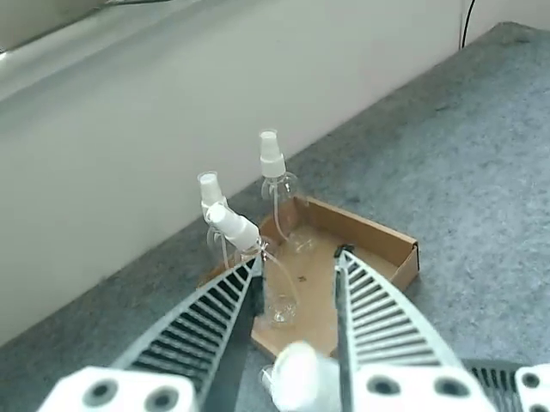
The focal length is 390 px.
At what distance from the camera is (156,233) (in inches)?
20.03

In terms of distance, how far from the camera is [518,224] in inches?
14.54

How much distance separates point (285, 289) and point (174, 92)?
0.254 metres

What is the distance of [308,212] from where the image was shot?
43.1cm

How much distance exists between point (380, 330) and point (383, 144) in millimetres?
458

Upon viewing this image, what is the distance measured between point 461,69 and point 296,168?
305 mm

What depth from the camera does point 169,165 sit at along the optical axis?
47.9 cm

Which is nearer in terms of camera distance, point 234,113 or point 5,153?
point 5,153

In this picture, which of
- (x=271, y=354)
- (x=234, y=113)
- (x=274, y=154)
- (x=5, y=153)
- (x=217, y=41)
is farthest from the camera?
(x=234, y=113)

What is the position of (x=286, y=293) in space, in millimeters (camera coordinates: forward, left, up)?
(392, -12, -89)

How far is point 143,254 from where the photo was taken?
20.06 inches

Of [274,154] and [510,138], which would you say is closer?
[274,154]

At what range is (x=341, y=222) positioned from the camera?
1.313 ft

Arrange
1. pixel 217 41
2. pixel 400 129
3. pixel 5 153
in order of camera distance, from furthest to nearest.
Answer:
pixel 400 129 → pixel 217 41 → pixel 5 153

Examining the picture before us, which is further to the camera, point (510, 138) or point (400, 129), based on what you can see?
point (400, 129)

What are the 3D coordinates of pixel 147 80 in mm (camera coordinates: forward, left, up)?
(424, 139, 137)

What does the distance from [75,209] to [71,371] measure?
174 mm

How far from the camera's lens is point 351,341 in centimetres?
9.1

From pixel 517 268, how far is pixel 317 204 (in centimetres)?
19.0

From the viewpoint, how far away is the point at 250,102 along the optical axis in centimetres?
49.9

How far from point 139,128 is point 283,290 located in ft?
0.796

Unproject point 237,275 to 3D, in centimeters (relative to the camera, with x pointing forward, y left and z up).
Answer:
(12.3, 1.2, -2.2)

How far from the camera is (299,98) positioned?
1.752 feet
